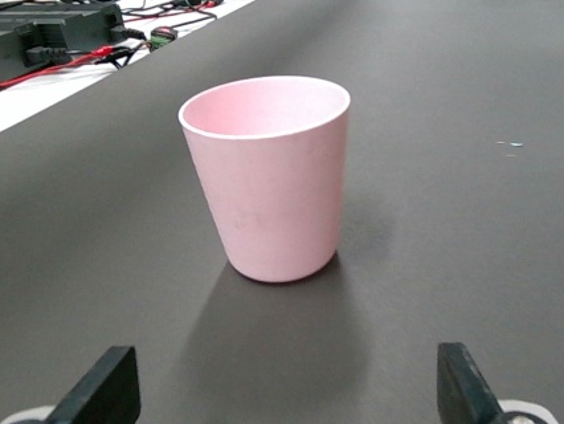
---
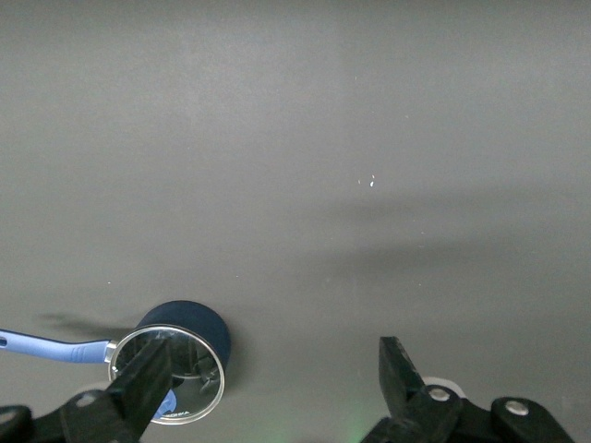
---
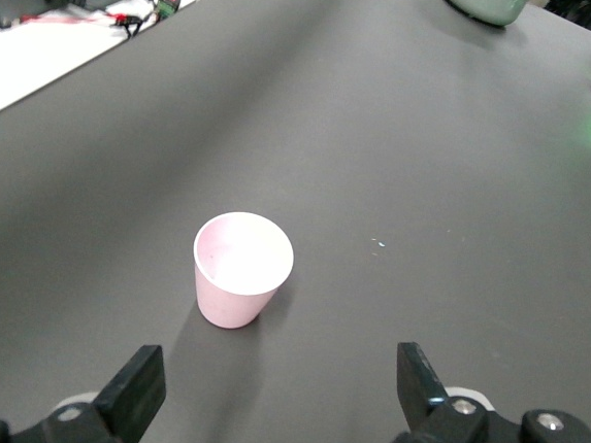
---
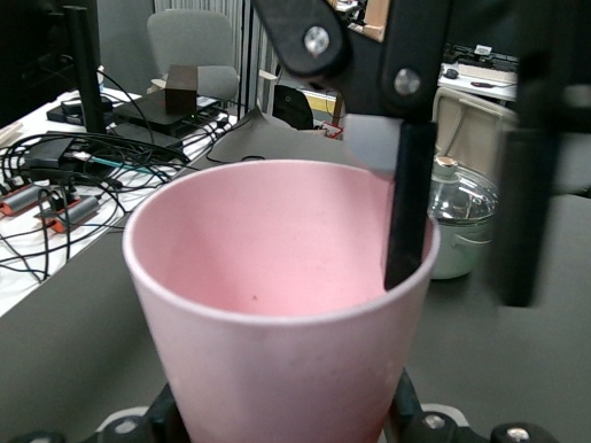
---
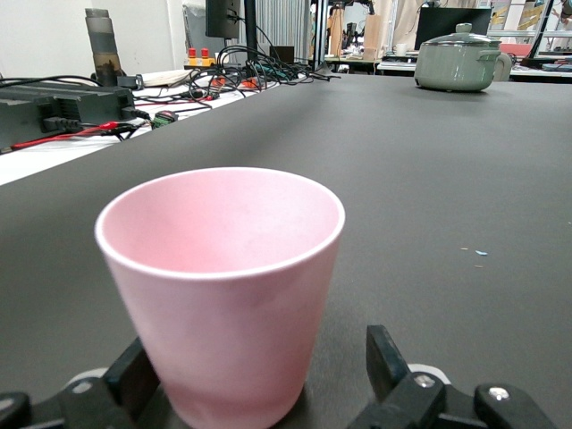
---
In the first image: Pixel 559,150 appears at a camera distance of 338 mm.
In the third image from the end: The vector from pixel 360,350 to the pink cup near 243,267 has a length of 134 mm.
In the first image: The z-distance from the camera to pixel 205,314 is 238 mm.
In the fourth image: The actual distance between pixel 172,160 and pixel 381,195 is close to 988 mm.
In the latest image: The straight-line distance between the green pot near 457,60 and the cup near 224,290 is 1194 mm.
